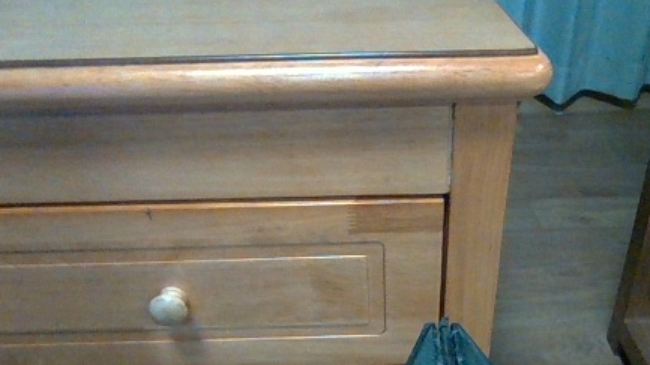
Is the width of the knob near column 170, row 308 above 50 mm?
nope
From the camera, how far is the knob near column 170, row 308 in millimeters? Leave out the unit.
390
